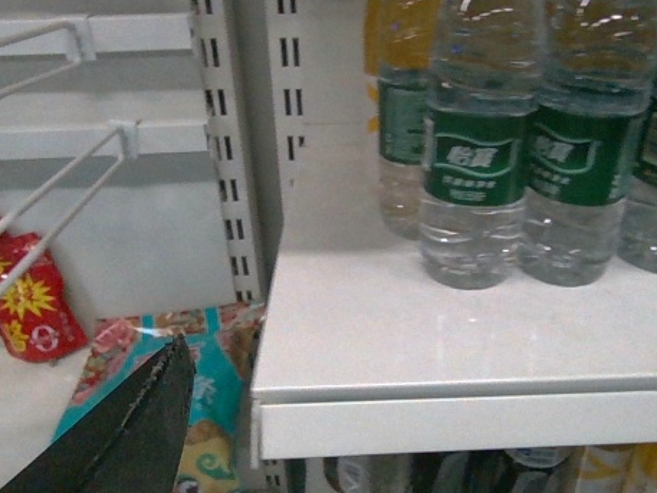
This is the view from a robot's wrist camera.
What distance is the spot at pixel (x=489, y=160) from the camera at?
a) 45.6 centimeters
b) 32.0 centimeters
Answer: b)
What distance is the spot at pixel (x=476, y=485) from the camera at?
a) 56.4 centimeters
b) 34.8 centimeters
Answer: a)
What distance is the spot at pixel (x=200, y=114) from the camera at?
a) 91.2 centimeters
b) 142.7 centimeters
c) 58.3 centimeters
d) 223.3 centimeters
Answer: c)
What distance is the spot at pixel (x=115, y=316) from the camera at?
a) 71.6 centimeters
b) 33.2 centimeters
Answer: a)
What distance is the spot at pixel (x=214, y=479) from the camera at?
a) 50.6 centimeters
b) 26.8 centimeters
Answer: a)
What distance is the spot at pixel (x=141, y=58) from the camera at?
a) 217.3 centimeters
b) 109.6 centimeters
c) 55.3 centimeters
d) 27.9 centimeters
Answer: c)
